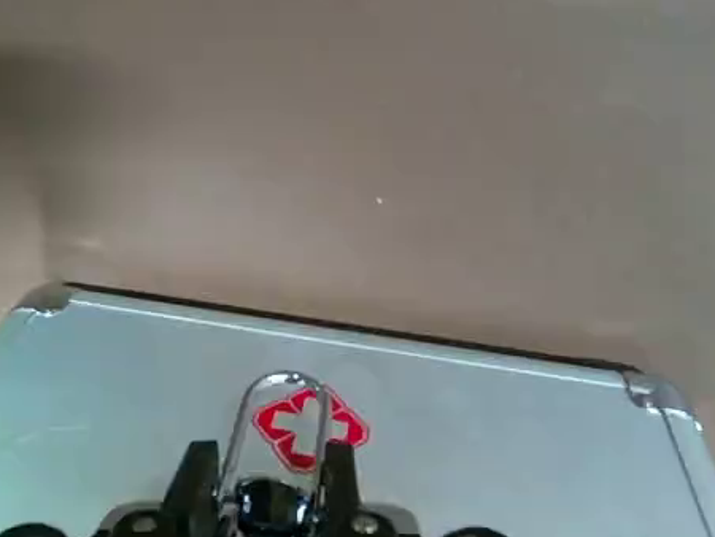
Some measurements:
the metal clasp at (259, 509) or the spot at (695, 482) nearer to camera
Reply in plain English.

The metal clasp at (259, 509) is the nearer one.

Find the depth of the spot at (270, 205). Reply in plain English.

209mm from the camera.

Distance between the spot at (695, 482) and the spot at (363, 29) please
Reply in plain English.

Close to 158mm.

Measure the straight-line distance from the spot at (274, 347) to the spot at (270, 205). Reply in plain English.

49mm

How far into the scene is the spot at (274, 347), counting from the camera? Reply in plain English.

Looks like 212mm.

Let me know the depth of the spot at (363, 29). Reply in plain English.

That's 176mm.

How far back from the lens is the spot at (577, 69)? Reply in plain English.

The depth is 174mm.

